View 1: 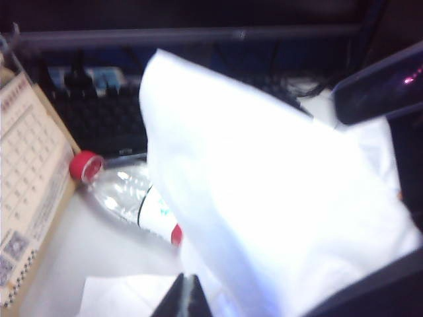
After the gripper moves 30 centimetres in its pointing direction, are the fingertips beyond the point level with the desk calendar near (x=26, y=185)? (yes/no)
yes

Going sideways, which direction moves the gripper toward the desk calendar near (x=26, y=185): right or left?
left

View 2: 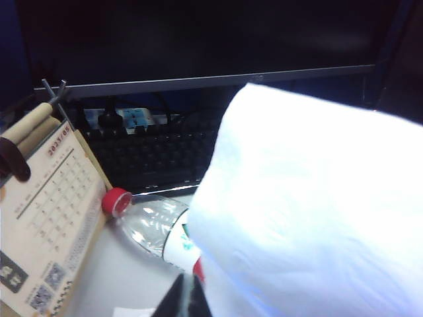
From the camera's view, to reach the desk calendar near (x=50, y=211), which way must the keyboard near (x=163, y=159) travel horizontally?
left

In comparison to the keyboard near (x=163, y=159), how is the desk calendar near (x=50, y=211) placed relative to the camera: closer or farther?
closer

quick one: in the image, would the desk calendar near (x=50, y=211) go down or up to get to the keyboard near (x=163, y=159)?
up

